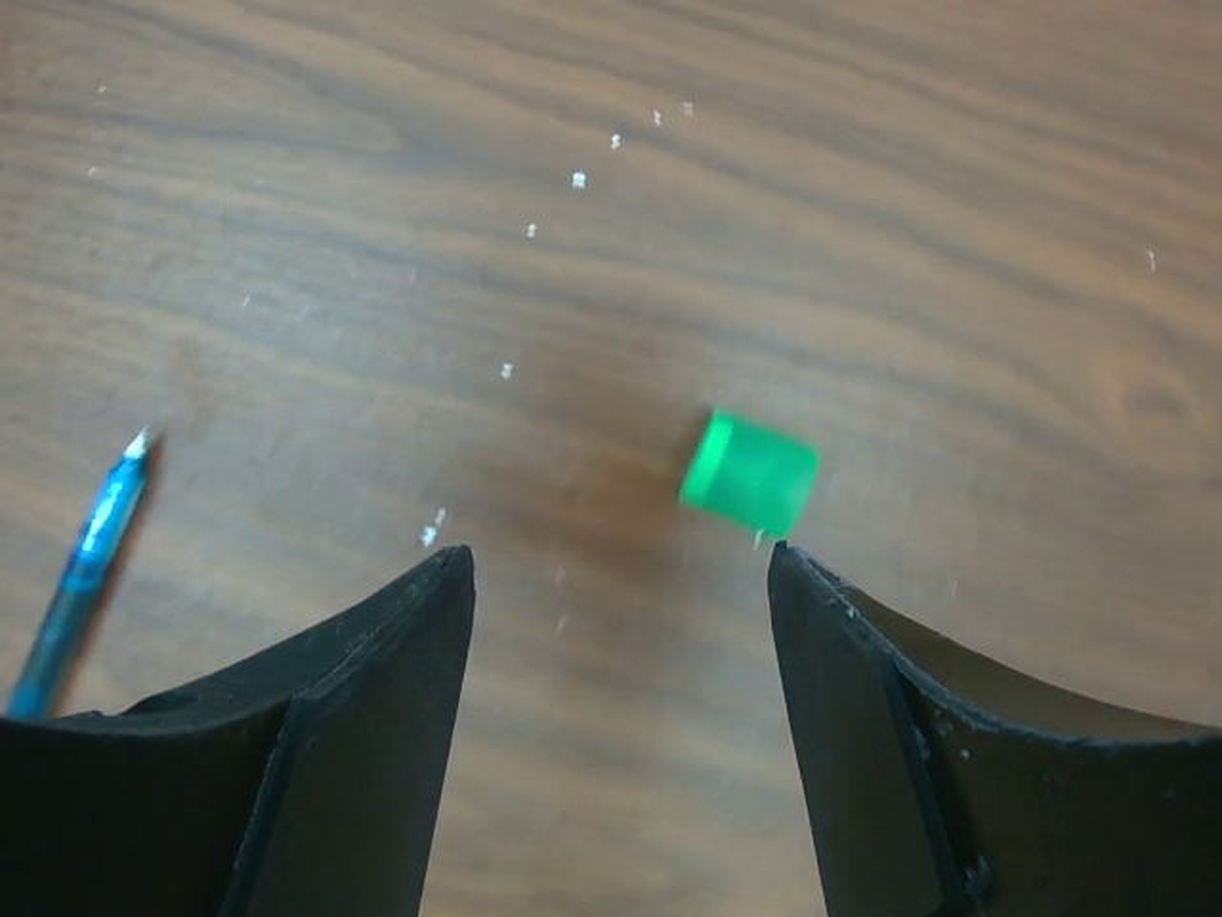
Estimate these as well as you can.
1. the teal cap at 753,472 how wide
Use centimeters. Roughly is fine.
I'd estimate 3 cm.
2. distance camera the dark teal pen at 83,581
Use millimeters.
203 mm.
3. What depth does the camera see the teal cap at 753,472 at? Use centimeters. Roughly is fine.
20 cm or so.
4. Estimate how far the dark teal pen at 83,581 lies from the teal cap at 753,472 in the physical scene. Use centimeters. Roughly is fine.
Straight line: 18 cm.
